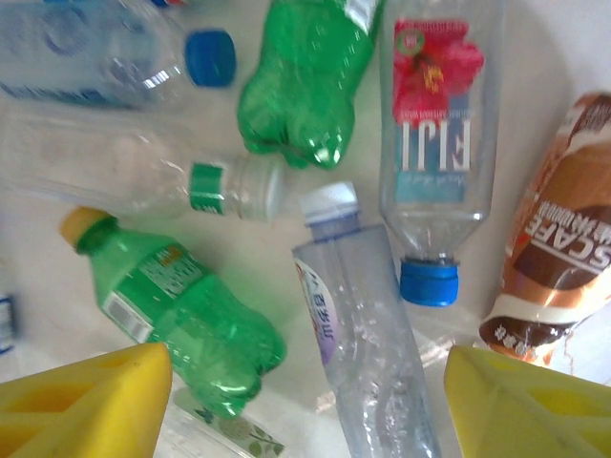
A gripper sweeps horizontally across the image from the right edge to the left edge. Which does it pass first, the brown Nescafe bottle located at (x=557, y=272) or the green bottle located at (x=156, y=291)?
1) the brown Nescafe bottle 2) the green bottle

1

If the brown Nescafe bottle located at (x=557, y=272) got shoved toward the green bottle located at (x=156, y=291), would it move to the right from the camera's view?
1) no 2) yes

1

